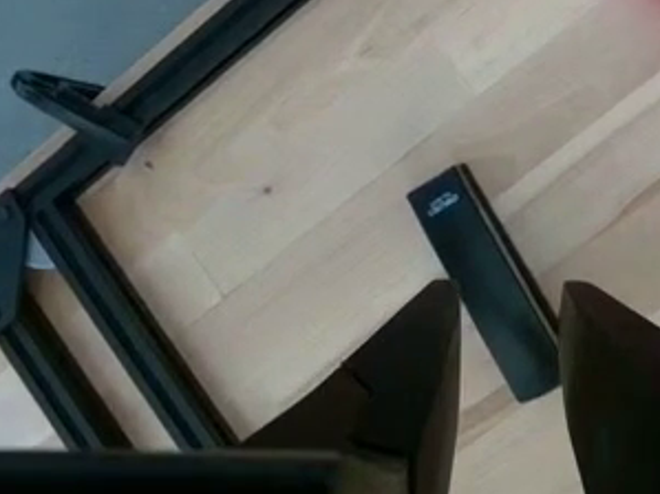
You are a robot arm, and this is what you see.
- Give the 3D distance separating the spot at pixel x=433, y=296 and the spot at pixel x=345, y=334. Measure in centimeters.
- Best guess: 30 centimeters.
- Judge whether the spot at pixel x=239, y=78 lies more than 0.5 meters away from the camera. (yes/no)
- no
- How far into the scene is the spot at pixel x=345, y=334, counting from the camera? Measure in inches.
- It's about 16 inches away.
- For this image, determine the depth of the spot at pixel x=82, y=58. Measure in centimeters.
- Its depth is about 137 centimeters.
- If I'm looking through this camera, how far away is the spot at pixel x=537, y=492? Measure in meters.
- 0.37 meters from the camera.
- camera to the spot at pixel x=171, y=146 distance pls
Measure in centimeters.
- It's roughly 42 centimeters from the lens.
